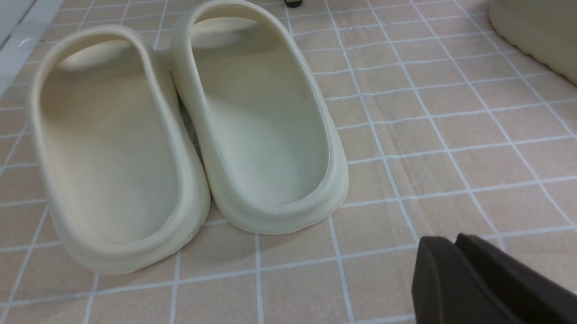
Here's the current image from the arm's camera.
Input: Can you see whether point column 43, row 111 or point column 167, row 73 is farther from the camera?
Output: Point column 167, row 73
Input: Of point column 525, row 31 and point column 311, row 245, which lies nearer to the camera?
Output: Point column 311, row 245
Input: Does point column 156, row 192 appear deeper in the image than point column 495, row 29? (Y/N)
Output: N
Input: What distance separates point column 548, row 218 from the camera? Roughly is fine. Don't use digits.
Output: Two hundred fifty-four millimetres
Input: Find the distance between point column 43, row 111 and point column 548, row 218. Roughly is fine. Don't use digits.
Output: Three hundred thirty-seven millimetres
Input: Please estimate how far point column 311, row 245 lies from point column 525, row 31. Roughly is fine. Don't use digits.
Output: Two hundred ninety-five millimetres
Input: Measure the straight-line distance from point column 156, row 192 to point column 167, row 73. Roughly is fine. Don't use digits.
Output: One hundred twelve millimetres
